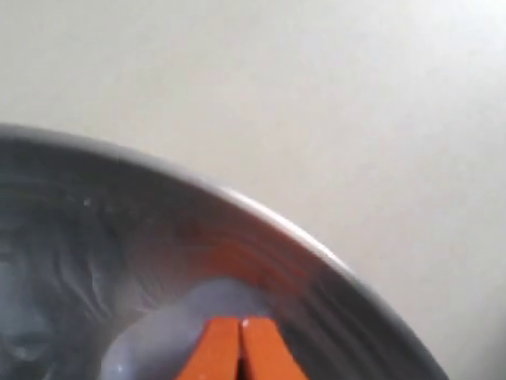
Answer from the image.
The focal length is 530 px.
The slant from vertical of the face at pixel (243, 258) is 68 degrees.
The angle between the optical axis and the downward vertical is 21 degrees.
